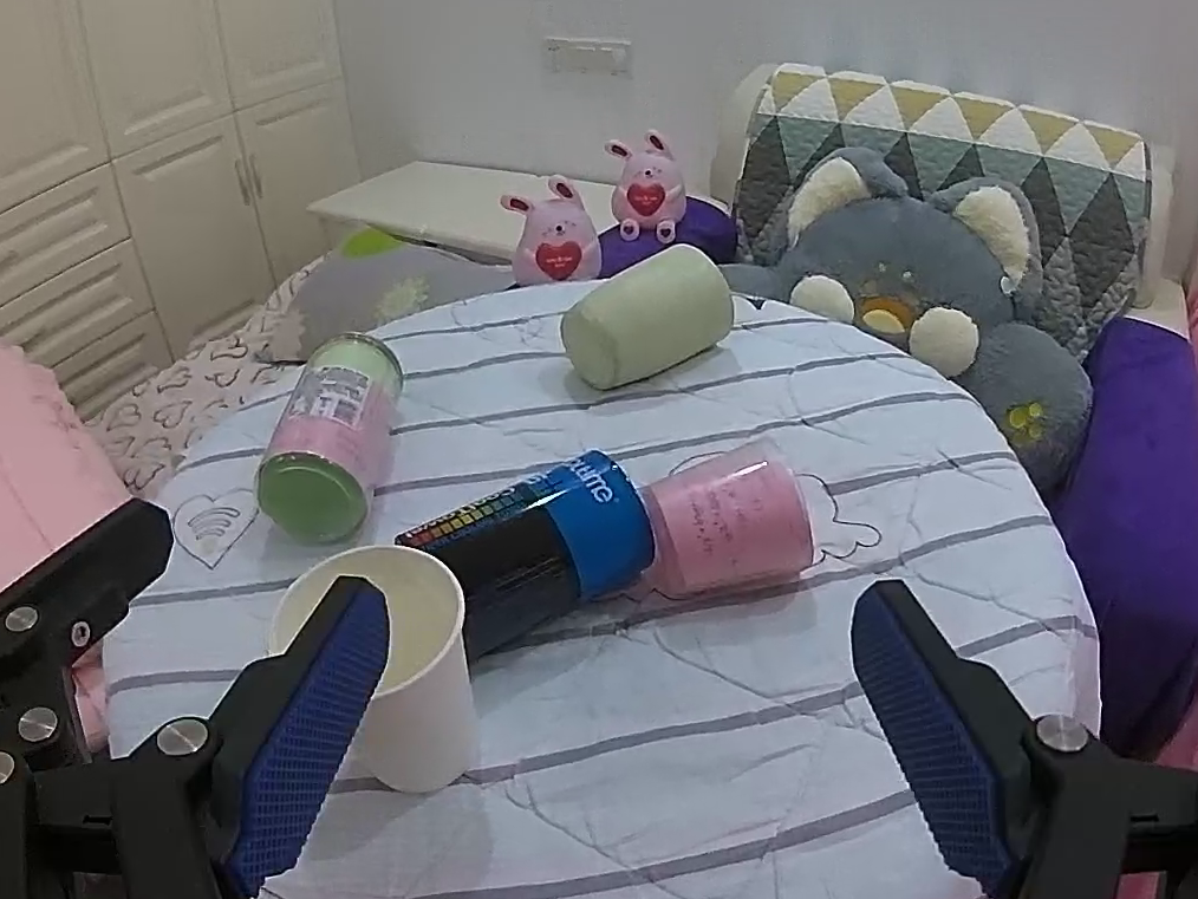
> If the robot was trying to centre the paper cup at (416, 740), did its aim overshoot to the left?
no
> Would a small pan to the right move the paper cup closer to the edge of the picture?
yes
